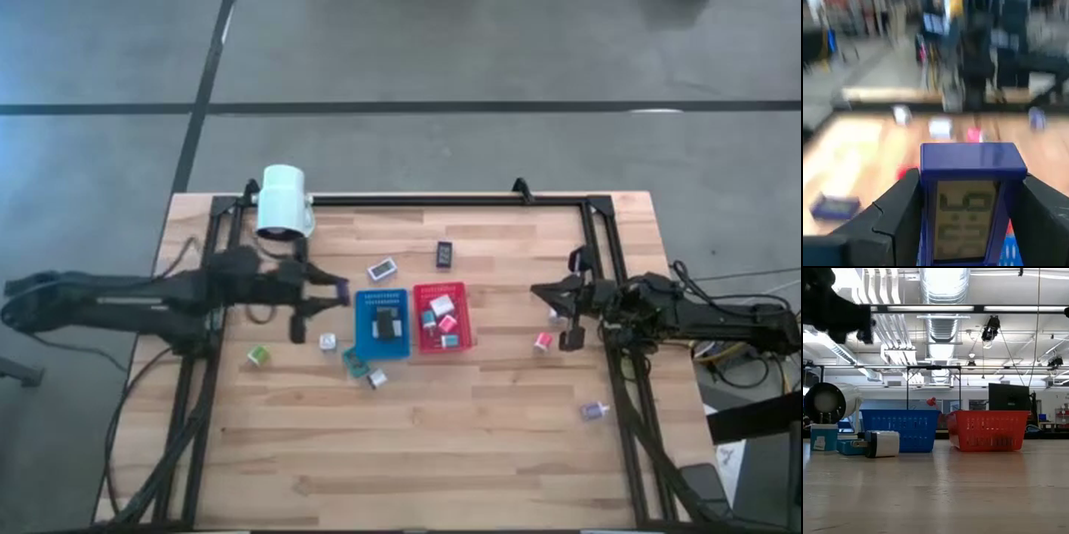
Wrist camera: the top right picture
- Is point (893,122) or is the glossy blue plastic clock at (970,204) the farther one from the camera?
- It would be point (893,122).
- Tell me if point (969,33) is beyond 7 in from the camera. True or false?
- True
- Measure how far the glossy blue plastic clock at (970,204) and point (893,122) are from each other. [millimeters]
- approx 583 mm
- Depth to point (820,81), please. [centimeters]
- Maybe 355.7 cm.
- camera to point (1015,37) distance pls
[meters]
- The depth is 0.478 m.
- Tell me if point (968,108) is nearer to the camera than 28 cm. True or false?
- False
